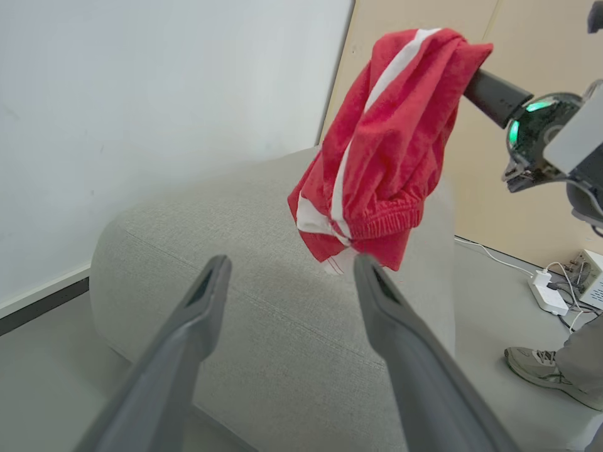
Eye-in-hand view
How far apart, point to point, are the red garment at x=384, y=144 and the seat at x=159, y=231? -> ~14.4 in
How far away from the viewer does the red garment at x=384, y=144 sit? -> ~8.0 in
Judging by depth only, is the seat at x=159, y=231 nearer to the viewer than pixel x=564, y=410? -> yes
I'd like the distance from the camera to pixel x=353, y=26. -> ~54.5 in
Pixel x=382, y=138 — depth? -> ~7.9 in
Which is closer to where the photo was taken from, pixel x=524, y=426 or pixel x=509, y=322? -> pixel x=524, y=426
